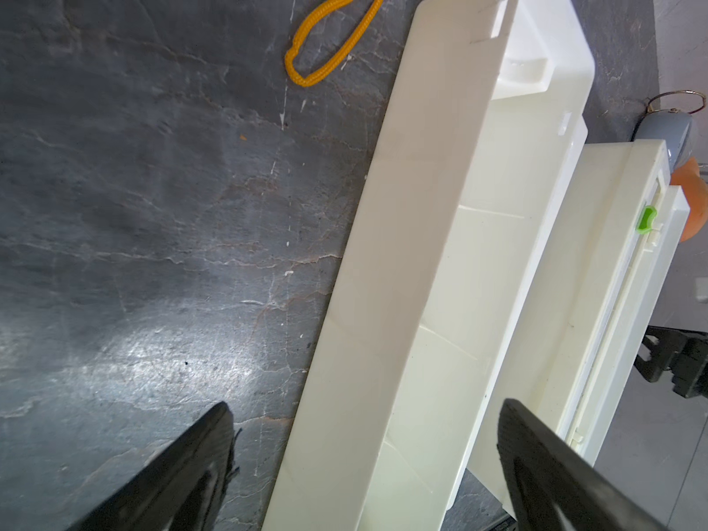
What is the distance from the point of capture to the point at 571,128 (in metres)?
0.166

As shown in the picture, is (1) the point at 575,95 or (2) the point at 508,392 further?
(2) the point at 508,392

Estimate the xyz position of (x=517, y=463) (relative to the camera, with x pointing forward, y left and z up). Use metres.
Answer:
(0.086, -0.047, -0.053)

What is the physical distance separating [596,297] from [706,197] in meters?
0.441

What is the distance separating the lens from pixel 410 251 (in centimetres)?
12.9

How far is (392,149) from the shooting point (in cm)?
15.0

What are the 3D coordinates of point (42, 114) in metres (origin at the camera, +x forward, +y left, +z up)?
(0.092, 0.094, 0.043)

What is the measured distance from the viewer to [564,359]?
0.863ft

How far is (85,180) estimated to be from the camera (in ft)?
0.335

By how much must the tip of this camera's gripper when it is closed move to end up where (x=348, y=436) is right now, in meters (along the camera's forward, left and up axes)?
(0.045, 0.006, -0.028)

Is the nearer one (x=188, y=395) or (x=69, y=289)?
(x=69, y=289)

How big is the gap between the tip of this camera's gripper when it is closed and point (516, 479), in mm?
45

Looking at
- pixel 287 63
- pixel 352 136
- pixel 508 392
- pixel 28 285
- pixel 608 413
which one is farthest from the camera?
pixel 608 413

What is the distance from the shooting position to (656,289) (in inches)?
12.58

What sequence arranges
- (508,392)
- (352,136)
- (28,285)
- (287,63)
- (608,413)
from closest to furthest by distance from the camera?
(28,285)
(287,63)
(352,136)
(508,392)
(608,413)

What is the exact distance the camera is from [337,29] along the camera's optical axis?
13.5 centimetres

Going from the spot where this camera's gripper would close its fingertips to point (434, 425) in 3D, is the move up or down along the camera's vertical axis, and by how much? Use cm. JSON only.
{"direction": "down", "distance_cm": 5.2}

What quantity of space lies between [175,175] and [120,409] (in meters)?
0.092

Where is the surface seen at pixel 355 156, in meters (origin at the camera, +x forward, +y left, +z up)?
(0.158, -0.001, 0.055)

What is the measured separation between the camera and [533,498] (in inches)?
3.17

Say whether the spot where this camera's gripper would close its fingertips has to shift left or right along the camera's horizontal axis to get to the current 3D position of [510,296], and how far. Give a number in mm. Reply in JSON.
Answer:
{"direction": "right", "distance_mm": 90}

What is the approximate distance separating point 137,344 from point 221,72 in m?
0.106

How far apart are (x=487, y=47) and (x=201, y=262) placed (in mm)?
144

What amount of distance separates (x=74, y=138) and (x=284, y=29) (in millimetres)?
85

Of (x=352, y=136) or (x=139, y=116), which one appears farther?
(x=352, y=136)

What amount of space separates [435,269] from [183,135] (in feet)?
0.354

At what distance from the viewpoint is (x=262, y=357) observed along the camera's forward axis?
0.157 metres
